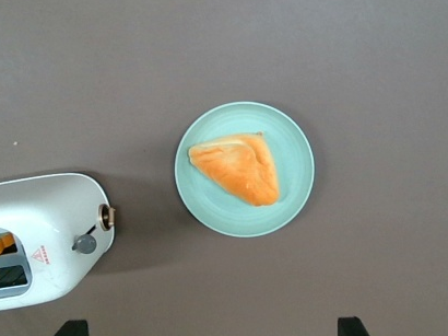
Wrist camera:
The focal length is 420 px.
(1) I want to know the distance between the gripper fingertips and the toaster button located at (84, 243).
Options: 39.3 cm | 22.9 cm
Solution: 39.3 cm
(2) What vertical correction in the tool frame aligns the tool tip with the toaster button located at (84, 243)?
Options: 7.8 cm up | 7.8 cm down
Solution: 7.8 cm down
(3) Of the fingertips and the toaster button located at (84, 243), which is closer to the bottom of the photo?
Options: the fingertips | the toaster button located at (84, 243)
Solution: the fingertips
